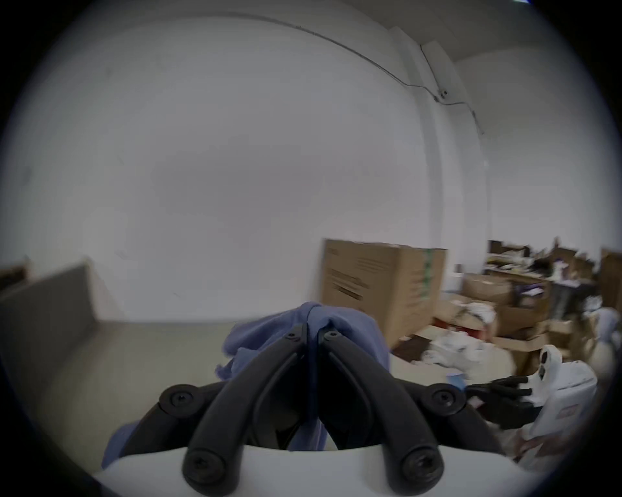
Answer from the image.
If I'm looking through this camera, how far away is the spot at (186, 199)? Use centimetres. Close to 80.6 cm.
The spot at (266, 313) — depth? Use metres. It's roughly 1.070 m from the lens.
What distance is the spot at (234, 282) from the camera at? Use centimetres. Around 96.6 cm.
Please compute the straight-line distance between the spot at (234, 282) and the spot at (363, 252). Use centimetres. roughly 71.7 cm
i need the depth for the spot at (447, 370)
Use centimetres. Roughly 52.8 cm.
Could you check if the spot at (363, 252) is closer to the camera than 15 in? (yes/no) No.
